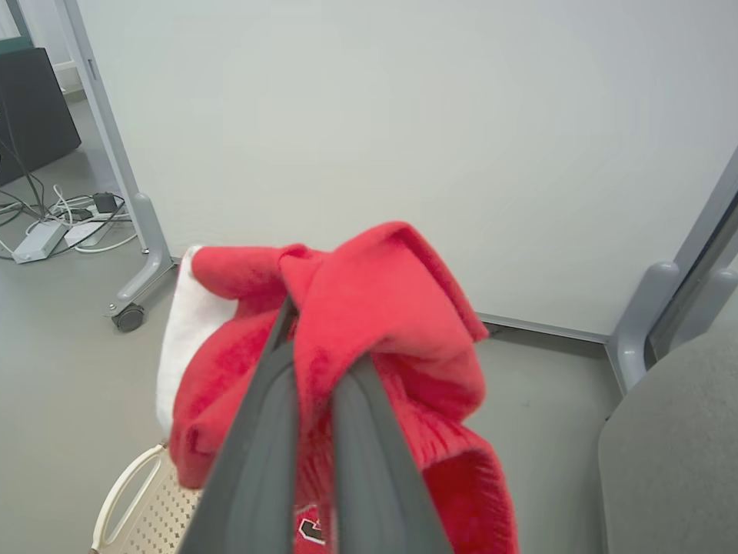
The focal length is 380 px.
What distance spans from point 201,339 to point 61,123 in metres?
2.09

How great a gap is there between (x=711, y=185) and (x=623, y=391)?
32.2 cm

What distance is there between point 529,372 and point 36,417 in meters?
0.90

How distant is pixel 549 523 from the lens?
1.732 feet

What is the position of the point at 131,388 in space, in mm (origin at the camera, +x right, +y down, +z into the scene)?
(-439, 207, 644)

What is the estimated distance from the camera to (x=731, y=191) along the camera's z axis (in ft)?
1.71

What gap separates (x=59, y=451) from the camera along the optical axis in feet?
1.77

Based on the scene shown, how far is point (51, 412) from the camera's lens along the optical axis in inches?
23.23

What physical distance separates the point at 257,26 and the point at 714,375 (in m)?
0.66

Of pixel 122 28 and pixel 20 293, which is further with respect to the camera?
pixel 20 293

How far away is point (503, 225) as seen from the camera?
61.7cm

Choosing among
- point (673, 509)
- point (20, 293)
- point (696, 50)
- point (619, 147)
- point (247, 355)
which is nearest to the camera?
point (247, 355)

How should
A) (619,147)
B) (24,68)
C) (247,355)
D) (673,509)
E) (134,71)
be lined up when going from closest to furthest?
(247,355) < (673,509) < (619,147) < (134,71) < (24,68)

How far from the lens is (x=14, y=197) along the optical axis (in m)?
1.15

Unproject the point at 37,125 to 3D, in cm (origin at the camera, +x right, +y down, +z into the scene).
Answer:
(-140.9, -64.9, 138.9)

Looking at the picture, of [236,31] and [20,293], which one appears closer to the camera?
[236,31]

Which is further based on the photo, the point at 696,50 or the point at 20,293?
the point at 20,293

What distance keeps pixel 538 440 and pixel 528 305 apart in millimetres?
221

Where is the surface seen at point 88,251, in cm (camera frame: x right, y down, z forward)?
(-81.0, -7.3, 98.1)

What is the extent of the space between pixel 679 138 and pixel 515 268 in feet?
0.87

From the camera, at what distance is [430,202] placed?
0.62 meters

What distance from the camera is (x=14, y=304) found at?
800 millimetres

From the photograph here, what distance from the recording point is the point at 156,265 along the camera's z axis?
0.81 meters
